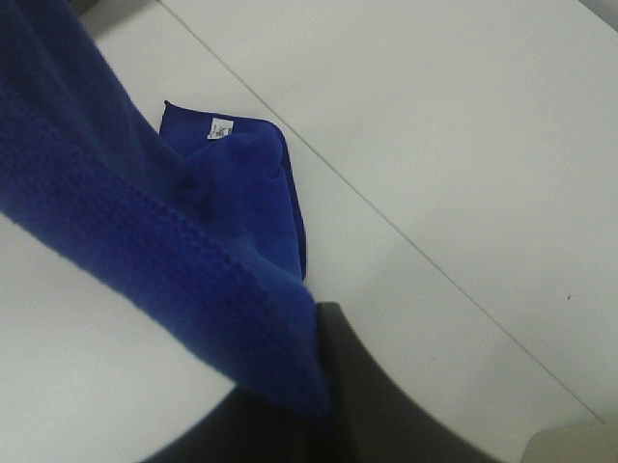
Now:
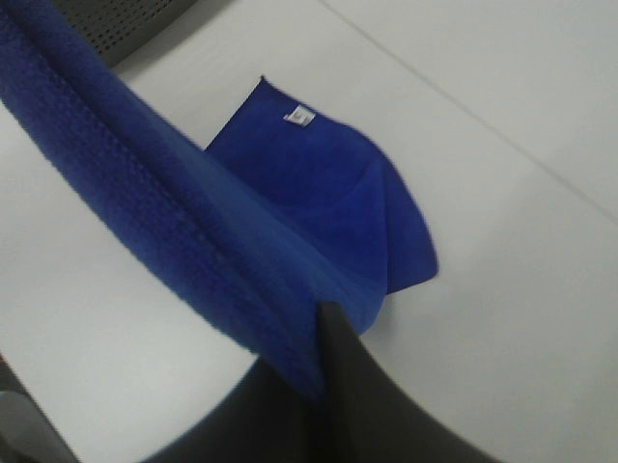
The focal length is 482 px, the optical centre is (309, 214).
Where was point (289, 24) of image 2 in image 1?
[174, 73]
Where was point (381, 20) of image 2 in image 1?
[272, 79]
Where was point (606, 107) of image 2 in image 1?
[477, 185]
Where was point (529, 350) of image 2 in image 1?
hidden
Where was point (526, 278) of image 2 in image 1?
[395, 355]
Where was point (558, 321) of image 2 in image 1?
[422, 401]
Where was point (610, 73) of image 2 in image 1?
[483, 153]
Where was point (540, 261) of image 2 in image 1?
[408, 338]
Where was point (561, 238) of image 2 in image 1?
[429, 315]
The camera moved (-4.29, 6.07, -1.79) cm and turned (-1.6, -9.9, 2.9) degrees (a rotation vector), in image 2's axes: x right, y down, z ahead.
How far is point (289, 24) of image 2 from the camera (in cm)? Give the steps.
In image 1: (174, 73)
Lens distortion: small
Without the rotation = (174, 73) rotated by (1.6, 9.9, -2.9) degrees = (253, 68)
Parallax in y = 68 - 24 = 44 px
Pixels from centre = 68 - 214 = -146 px
Depth = (focal length * move down - pixels from centre * move ahead) / parallax = (482 * 6.07 - (-146) * (-1.79)) / 44 = (2925.74 - 261.34) / 44 = 2664.4 / 44 = 60.6 cm
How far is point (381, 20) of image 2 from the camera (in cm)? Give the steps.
In image 1: (272, 79)
Lens distortion: small
Without the rotation = (272, 79) rotated by (1.6, 9.9, -2.9) degrees = (348, 64)
Parallax in y = 64 - 20 = 44 px
Pixels from centre = 64 - 214 = -150 px
Depth = (focal length * move down - pixels from centre * move ahead) / parallax = (482 * 6.07 - (-150) * (-1.79)) / 44 = (2925.74 - 268.5) / 44 = 2657.24 / 44 = 60.4 cm
